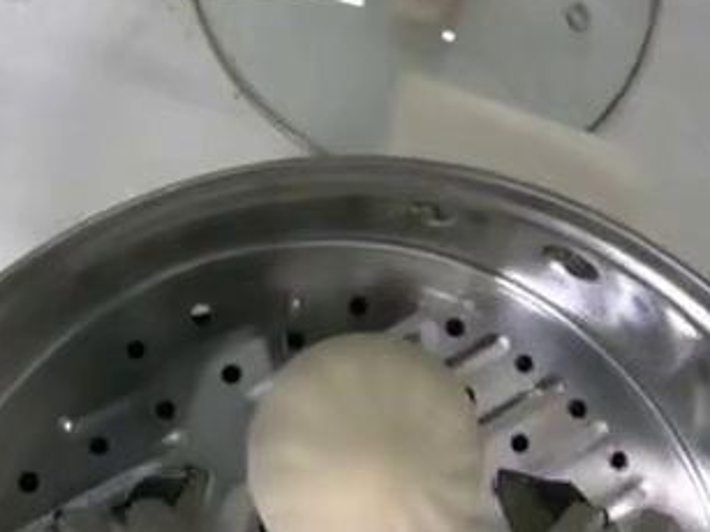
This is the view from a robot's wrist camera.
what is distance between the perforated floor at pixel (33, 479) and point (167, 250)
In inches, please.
About 3.8 in.

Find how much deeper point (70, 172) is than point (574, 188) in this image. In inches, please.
Approximately 7.0 in.

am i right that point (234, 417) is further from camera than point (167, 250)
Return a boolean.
True

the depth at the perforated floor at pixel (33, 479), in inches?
Close to 9.6 in.

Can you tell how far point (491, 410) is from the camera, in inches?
About 10.5 in.

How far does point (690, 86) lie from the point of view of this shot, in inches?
I'd say 18.8 in.

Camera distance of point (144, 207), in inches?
Somewhere near 7.6 in.

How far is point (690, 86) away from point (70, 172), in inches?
I'd say 14.4 in.

